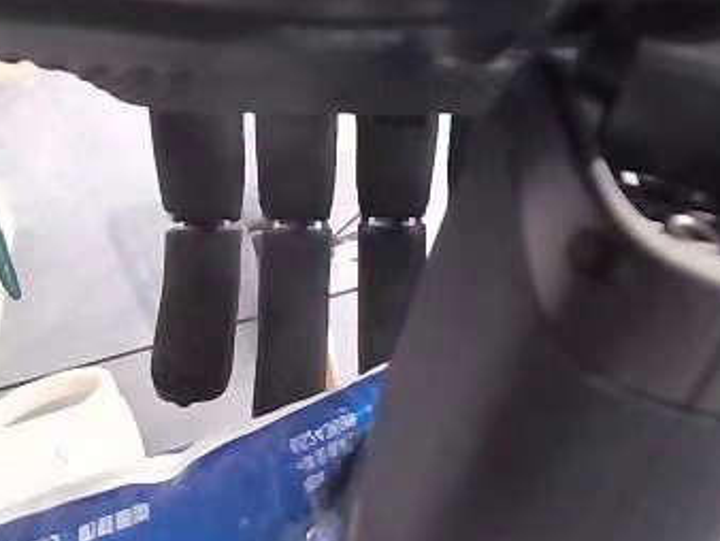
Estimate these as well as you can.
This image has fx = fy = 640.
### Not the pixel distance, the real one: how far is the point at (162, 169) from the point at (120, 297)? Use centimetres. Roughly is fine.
58 cm

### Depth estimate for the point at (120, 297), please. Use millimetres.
694 mm

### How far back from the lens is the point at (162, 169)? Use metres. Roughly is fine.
0.15 m

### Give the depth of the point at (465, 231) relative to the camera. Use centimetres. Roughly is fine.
6 cm

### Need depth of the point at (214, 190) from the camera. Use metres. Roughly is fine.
0.15 m

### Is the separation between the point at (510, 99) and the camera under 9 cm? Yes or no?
yes

